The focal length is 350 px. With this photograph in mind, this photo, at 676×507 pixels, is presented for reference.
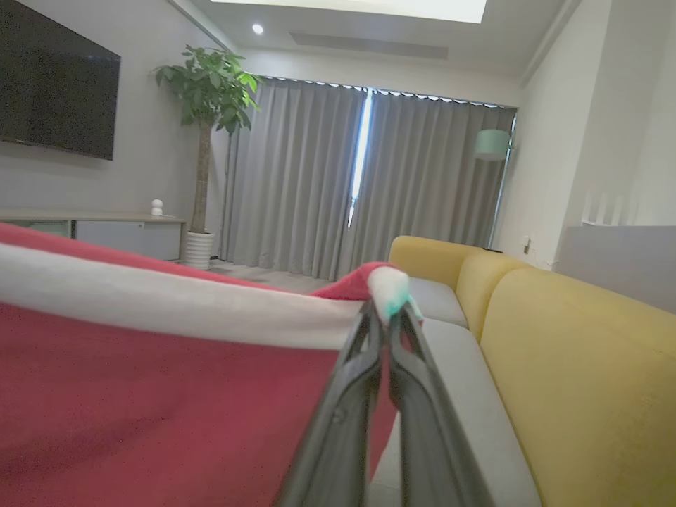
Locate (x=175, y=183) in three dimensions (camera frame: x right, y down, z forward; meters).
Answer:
(-1.449, -0.623, 3.381)

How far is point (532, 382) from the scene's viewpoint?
0.76m

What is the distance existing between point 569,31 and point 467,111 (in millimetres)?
1364

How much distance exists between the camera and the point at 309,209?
3917 mm

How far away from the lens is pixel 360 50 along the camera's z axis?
3525 millimetres

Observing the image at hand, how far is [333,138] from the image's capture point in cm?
380.6

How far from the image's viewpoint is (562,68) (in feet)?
6.80

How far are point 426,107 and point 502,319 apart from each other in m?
2.93

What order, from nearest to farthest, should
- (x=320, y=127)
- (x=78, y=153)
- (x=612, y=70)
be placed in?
1. (x=612, y=70)
2. (x=78, y=153)
3. (x=320, y=127)

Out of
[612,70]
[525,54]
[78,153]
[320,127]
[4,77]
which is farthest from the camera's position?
[320,127]

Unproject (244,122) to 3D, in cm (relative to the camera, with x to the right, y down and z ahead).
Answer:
(-80.3, -114.4, 325.7)

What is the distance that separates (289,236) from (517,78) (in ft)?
9.21

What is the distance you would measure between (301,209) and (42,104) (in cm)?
221.2

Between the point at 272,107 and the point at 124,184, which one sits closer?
the point at 124,184

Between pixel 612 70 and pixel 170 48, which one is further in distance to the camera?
pixel 170 48

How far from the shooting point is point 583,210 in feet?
5.05

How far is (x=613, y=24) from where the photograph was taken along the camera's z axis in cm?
147.3

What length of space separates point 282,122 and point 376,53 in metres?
1.19

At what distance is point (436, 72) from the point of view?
3472 mm

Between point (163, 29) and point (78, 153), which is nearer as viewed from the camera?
point (78, 153)

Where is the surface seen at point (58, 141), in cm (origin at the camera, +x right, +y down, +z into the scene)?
(-165.8, -66.6, 228.7)

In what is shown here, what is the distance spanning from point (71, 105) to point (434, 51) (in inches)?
110.53

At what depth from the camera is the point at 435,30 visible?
9.459 feet
